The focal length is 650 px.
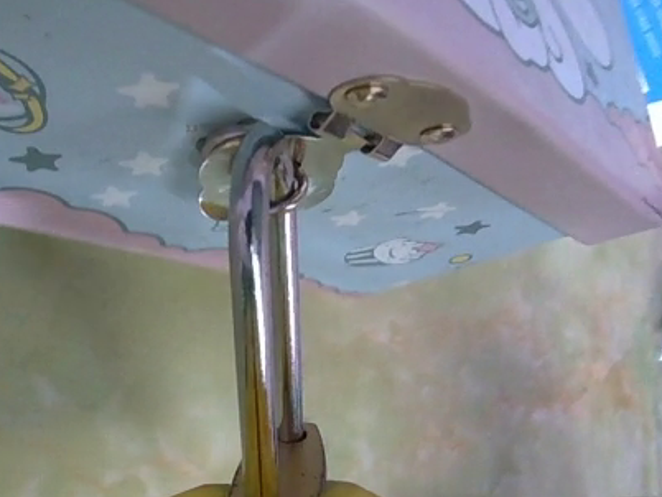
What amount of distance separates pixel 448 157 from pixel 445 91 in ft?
0.06

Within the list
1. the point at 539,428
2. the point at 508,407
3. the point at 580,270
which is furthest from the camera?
the point at 580,270

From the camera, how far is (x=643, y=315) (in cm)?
45.0

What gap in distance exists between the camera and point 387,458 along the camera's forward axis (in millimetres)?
202

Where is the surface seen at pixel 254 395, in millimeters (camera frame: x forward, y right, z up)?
(73, -9, -17)

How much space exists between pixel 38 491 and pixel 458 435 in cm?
16.2

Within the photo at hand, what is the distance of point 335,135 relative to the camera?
0.08m

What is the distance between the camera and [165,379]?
0.14 m

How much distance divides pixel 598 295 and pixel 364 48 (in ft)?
1.17

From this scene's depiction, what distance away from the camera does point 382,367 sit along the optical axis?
0.680 feet

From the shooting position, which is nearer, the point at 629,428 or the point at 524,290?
the point at 524,290

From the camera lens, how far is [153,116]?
0.251 feet

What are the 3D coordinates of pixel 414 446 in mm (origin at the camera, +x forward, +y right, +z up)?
(214, 27, -66)

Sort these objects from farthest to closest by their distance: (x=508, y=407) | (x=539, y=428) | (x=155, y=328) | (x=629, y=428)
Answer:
(x=629, y=428), (x=539, y=428), (x=508, y=407), (x=155, y=328)

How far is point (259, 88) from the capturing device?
7.1cm

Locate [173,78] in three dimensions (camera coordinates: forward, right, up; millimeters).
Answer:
(69, -17, 18)

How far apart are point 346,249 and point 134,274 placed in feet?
0.15

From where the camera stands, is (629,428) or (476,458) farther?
(629,428)

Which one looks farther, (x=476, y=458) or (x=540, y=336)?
(x=540, y=336)

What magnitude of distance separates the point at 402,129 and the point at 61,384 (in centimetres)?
8.6

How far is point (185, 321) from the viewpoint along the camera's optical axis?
14.8 cm

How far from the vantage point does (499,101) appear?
0.08 meters

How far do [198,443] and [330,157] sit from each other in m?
0.09
